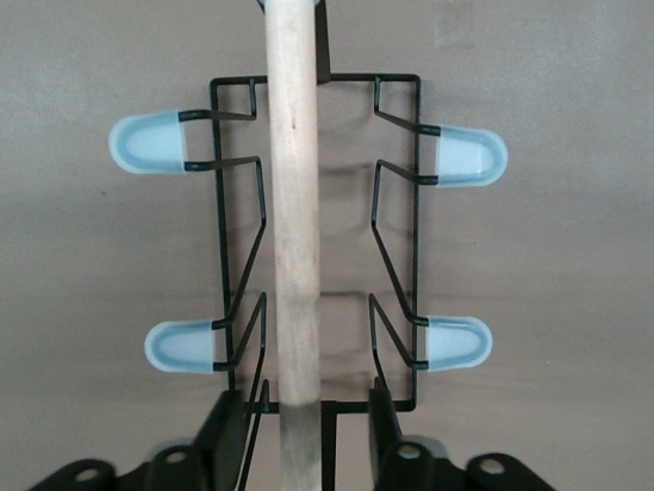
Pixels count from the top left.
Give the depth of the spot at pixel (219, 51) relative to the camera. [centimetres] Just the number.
28.9
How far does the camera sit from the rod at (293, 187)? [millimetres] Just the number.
132
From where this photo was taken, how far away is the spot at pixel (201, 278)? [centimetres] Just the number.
31.8
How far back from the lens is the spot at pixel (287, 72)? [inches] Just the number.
4.9
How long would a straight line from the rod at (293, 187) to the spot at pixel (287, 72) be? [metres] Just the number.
0.032
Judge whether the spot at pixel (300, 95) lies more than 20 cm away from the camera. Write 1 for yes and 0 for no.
0
